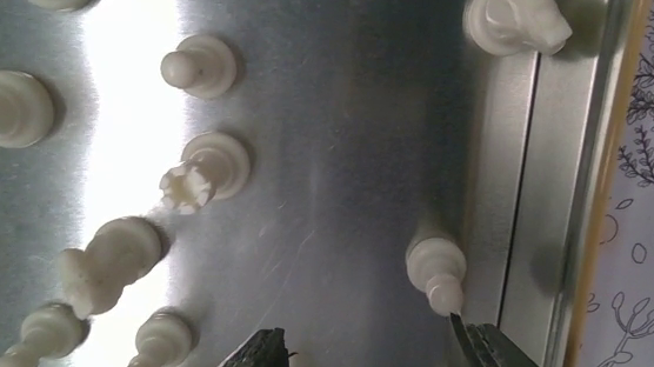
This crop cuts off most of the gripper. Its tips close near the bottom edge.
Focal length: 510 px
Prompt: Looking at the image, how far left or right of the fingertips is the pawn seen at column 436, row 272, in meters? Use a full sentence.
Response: The off-center distance of the pawn seen at column 436, row 272 from the gripper centerline is 0.015 meters to the right.

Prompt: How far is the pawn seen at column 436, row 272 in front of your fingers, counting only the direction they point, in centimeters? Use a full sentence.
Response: Measured along the approach axis, the fingertips are short of the pawn seen at column 436, row 272 by 3.6 centimeters.

